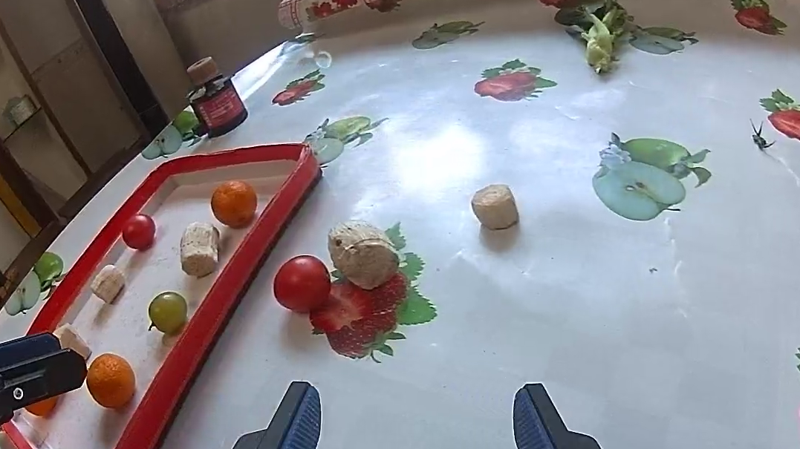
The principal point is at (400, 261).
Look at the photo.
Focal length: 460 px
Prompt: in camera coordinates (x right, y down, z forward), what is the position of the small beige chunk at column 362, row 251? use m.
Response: [-0.027, -0.013, 0.243]

